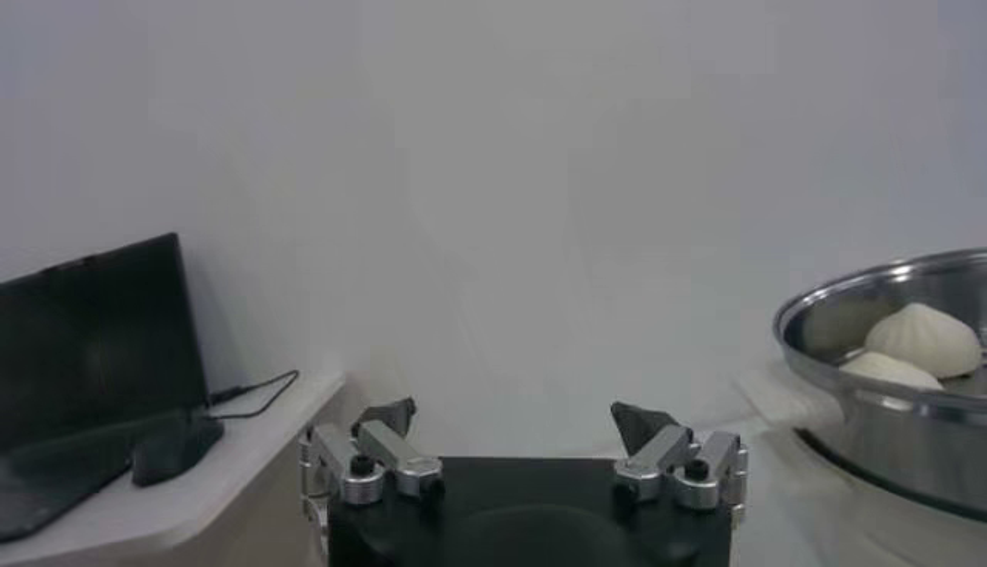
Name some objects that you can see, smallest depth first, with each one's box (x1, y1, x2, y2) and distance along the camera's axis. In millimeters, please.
1. metal steamer pot: [774, 248, 987, 521]; 286 mm
2. white steamed bun: [840, 351, 942, 390]; 367 mm
3. white steamed bun: [865, 304, 982, 379]; 407 mm
4. black computer mouse: [131, 411, 224, 487]; 527 mm
5. black laptop: [0, 234, 207, 541]; 742 mm

